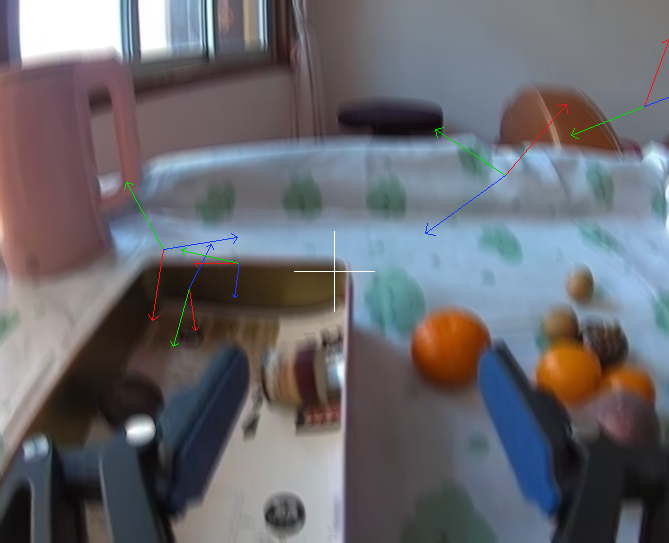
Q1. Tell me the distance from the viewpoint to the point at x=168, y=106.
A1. 52.6 in.

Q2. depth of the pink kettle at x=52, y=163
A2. 11.8 in.

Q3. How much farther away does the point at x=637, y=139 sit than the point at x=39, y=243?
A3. 64.1 in.

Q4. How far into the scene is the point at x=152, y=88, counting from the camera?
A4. 47.9 in.

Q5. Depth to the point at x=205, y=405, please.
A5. 3.3 in.

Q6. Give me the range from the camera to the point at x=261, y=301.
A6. 10.8 in.

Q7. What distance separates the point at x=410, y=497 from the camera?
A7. 6.2 in.

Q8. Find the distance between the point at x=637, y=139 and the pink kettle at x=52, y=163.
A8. 114.7 in.

